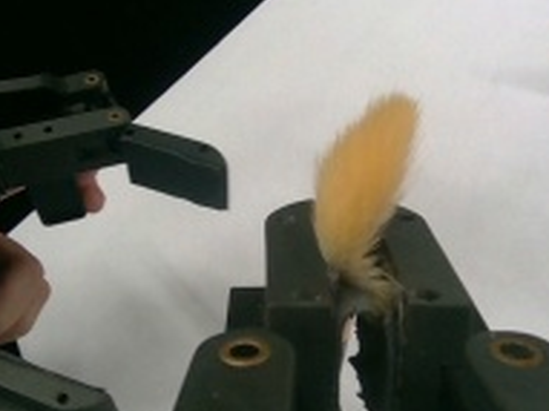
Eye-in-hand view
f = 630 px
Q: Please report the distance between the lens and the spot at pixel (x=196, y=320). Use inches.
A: 12.5 inches
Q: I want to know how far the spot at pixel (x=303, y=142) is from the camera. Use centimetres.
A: 36.6 centimetres
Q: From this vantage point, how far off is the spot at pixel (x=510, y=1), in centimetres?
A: 34.3 centimetres
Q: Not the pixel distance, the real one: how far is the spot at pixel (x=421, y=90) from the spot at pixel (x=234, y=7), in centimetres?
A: 82.3 centimetres
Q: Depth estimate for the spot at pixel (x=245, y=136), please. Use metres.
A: 0.404 metres
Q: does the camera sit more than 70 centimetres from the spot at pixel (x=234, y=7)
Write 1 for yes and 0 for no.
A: 1
